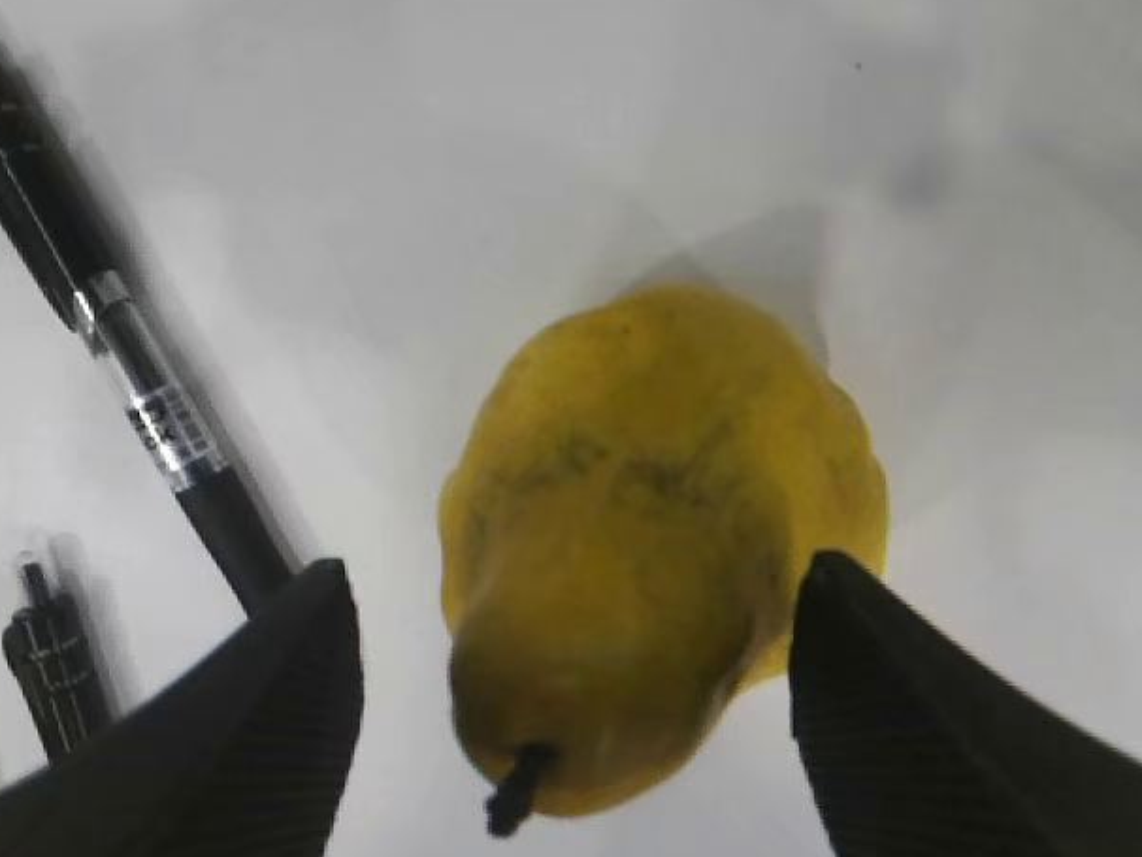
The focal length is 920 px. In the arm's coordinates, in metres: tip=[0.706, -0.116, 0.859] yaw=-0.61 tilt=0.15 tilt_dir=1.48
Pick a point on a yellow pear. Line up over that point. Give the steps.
Yellow pear: pixel (660, 518)
Where the gripper would land: (569, 581)
Error right in the picture ~ 0.011 m
Error up in the picture ~ 0.010 m
Picture right, in the arm's axes = (cos(yaw), sin(yaw)) = (cos(-0.61), sin(-0.61)) = (0.820, -0.573)
Picture up, in the arm's axes = (-sin(yaw), cos(yaw)) = (0.573, 0.820)
Move = error right * picture right + error up * picture up = 0.011 * (0.820, -0.573) + 0.010 * (0.573, 0.820) = (0.015, 0.002) m
Target = tip + move = (0.706, -0.116) + (0.015, 0.002) = (0.721, -0.114) m
Length of the move = sqrt(0.015**2 + 0.002**2) = 0.015 m
Lined up already (within 0.02 m)? 0.015 < 0.02, so yes
